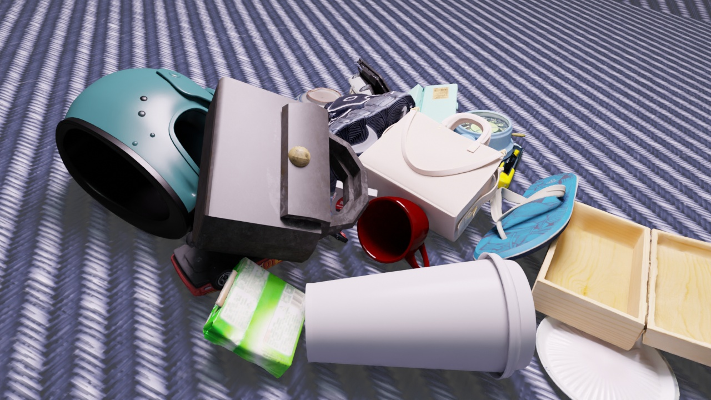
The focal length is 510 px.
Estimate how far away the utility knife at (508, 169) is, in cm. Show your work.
Edges: (517, 144), (500, 187)
Physical span across the view ≈ 8.5 cm
Span in the image = √((517 - 500)² + (187 - 144)²) = 46 px
Depth = focal length · physical span / span in the image = 510 · 8.5 / 46 = 94.2 cm
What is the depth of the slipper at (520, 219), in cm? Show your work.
Edges: (475, 259), (561, 173)
Physical span across the view ≈ 18.0 cm
Span in the image = √((561 - 475)² + (259 - 173)²) = 122 px
Depth = focal length · physical span / span in the image = 510 · 18.0 / 122 = 75.2 cm
